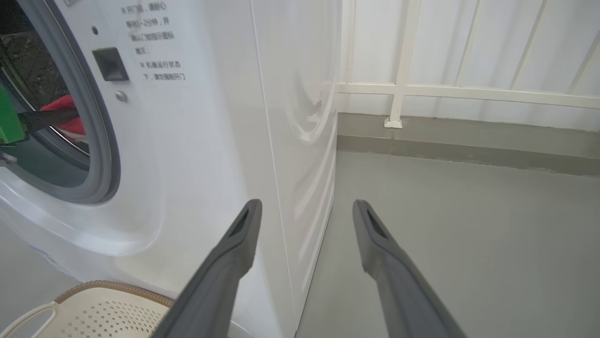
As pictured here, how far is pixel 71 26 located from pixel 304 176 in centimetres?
26.7

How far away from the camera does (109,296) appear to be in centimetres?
40.4

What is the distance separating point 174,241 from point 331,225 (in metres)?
0.49

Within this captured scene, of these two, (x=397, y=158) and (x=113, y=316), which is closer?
(x=113, y=316)

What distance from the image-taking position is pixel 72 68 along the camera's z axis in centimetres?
17.1

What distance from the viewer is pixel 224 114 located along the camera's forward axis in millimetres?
140

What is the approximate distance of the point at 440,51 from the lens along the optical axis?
0.93m

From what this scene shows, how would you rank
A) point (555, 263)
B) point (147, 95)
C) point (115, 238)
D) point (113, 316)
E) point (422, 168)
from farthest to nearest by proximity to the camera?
point (422, 168) → point (555, 263) → point (113, 316) → point (115, 238) → point (147, 95)

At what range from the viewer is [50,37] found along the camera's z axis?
0.519 ft

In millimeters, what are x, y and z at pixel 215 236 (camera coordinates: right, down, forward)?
(-79, 46, 217)

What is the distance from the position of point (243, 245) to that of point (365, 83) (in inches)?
43.08

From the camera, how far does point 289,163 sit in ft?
0.86

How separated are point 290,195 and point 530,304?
58.7 cm

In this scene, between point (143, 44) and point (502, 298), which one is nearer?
point (143, 44)

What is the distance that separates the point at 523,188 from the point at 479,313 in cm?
57.4

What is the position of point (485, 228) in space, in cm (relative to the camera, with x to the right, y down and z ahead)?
(53.1, 11.6, 64.0)

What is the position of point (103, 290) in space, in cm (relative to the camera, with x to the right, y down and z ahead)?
(-34.8, 18.2, 39.5)

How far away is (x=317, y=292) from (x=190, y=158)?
444 millimetres

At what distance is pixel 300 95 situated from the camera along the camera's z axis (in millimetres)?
270

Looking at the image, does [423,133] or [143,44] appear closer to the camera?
[143,44]

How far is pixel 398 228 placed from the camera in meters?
0.66

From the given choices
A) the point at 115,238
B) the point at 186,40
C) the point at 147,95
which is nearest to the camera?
the point at 186,40

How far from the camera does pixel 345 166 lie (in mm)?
937
